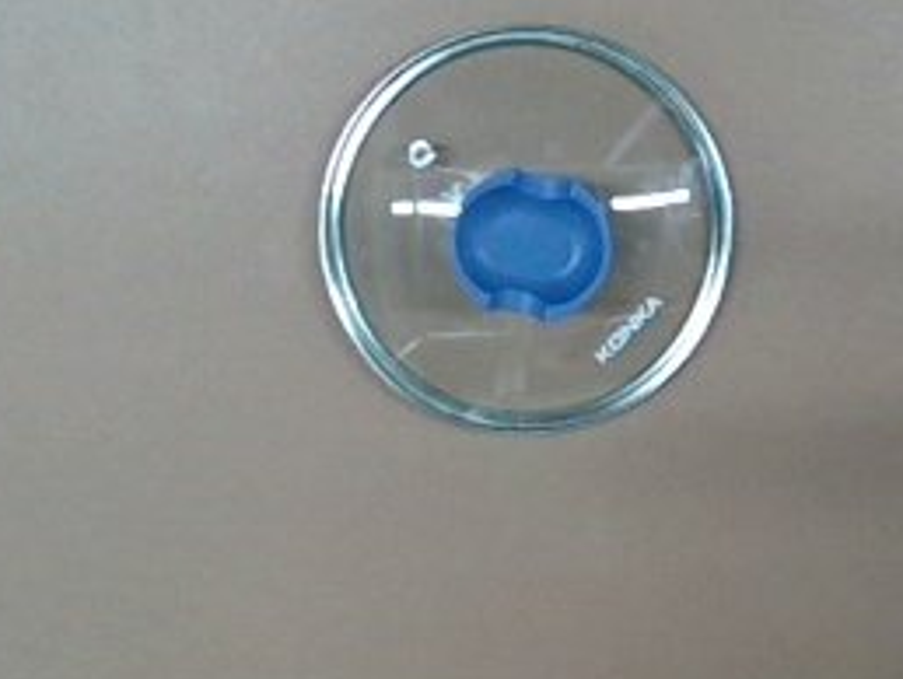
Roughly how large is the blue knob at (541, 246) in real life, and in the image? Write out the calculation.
Real size: about 6.0 cm
Edge pixels: (457, 229), (611, 260)
Apparent size = sqrt((611 - 457)^2 + (260 - 229)^2) = 157 px
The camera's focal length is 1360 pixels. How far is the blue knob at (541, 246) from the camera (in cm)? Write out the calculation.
Depth = focal length * real size / apparent size = 1360 * 6.0 / 157 = 52.0 cm
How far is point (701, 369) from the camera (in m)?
0.591
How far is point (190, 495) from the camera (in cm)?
58.8
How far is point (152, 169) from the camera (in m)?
0.564
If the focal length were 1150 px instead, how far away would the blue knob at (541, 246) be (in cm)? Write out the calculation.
Depth = focal length * real size / apparent size = 1150 * 6.0 / 157 = 43.9 cm
